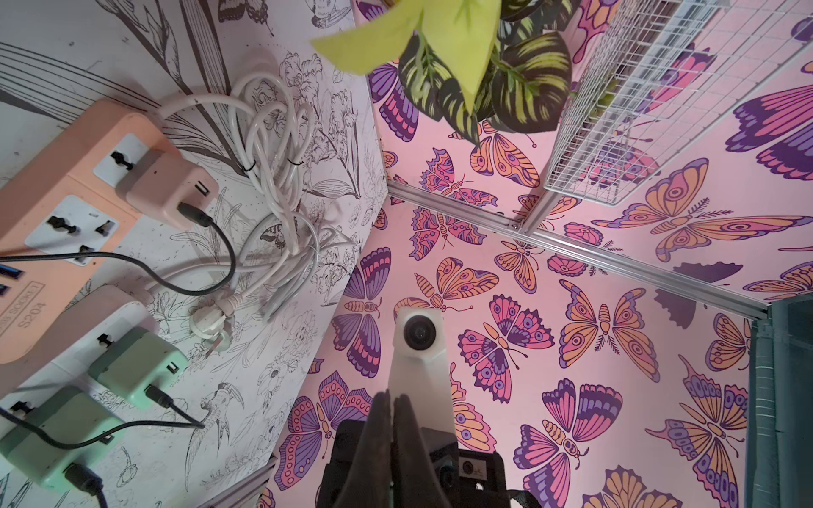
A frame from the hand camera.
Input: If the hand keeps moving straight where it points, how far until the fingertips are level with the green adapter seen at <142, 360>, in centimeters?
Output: 9.4 cm
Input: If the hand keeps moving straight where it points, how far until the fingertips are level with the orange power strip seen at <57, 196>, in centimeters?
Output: 10.0 cm
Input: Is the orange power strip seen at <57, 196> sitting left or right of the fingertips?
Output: left
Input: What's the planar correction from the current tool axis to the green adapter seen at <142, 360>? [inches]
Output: 7.5 in left and 3.2 in down
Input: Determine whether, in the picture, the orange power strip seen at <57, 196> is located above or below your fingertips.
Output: above
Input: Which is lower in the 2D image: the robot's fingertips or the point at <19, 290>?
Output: the robot's fingertips
